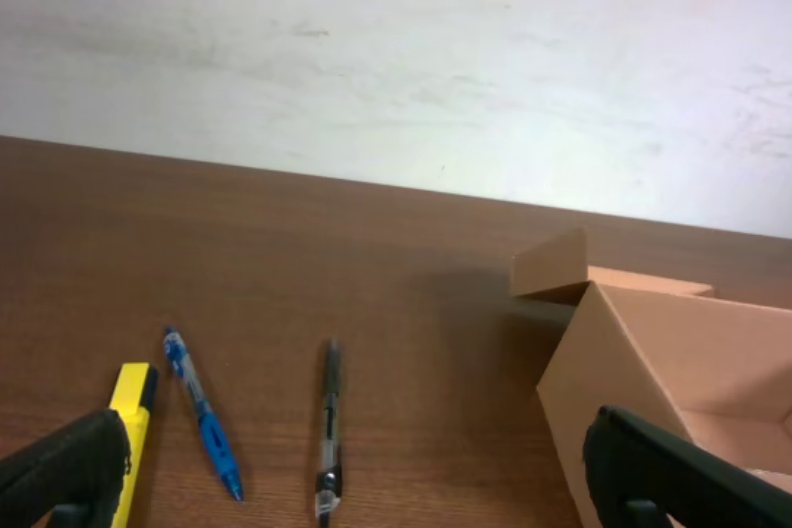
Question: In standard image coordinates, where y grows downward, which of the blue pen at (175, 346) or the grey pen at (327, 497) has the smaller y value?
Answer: the blue pen

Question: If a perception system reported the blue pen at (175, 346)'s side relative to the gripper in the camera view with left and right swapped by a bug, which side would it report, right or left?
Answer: right

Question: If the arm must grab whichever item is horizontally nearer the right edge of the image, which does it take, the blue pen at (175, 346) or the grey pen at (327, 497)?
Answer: the grey pen

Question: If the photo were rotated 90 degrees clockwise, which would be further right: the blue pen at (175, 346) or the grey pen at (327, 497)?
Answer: the blue pen

